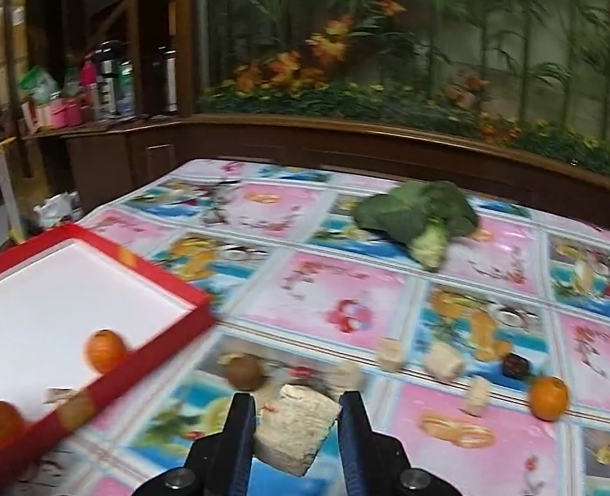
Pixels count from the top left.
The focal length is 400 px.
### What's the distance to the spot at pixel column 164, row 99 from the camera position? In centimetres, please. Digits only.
151.5

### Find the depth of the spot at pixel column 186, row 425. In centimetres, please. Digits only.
21.8

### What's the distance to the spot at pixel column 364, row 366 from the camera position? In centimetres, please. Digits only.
26.9

